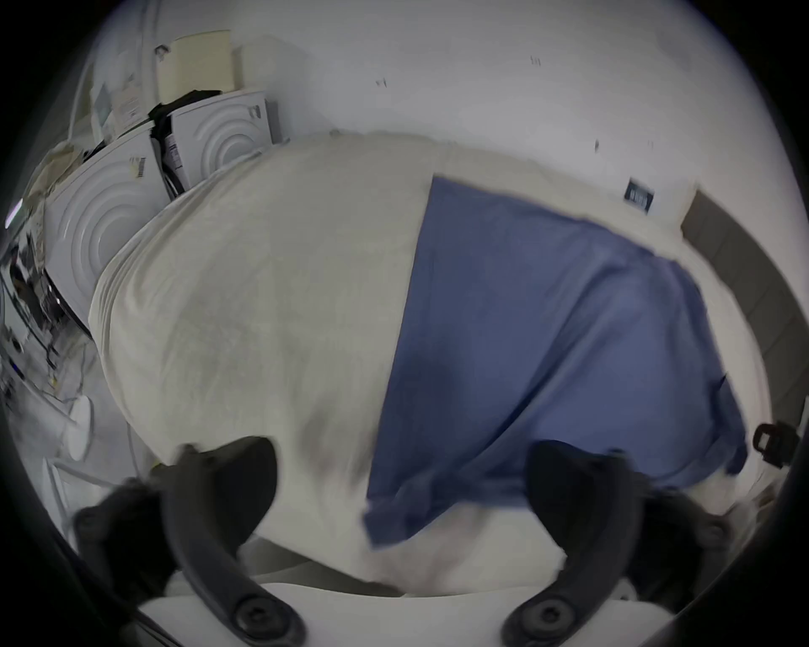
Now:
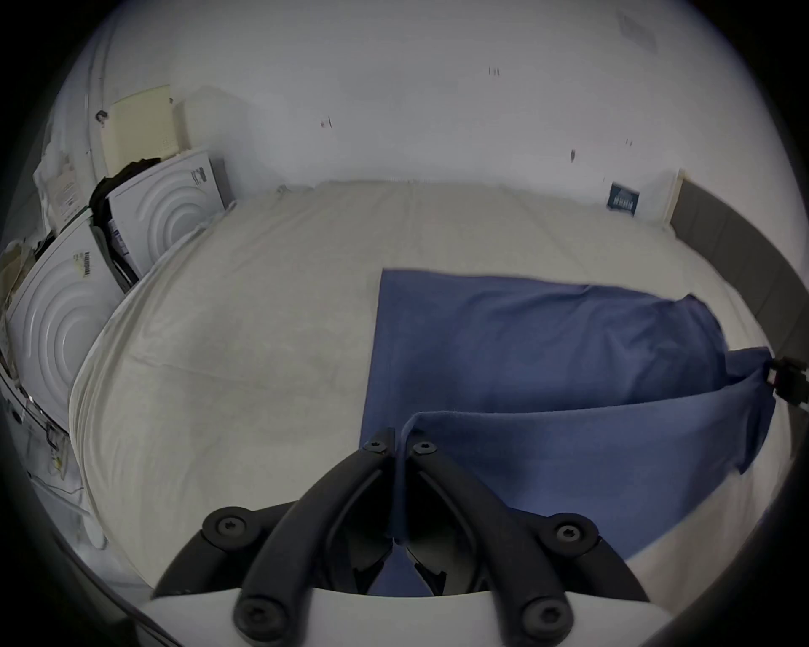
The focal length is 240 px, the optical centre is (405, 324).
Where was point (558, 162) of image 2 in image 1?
[582, 149]
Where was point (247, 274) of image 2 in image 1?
[320, 171]
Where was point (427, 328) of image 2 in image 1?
[464, 202]
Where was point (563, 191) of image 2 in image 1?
[584, 174]
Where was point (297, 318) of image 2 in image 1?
[370, 189]
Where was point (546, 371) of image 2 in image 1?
[544, 237]
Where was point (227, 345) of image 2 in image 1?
[309, 200]
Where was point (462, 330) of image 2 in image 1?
[488, 208]
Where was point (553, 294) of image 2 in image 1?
[554, 211]
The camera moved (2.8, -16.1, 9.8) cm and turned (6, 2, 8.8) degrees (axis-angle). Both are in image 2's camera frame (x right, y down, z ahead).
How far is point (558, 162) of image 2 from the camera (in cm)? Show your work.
Same point in image 1: (582, 149)
Lens distortion: too large to triangulate
Estimated depth ~ 67.0 cm
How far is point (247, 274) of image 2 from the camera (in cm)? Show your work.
Same point in image 1: (320, 171)
Lens distortion: too large to triangulate
Estimated depth ~ 34.3 cm
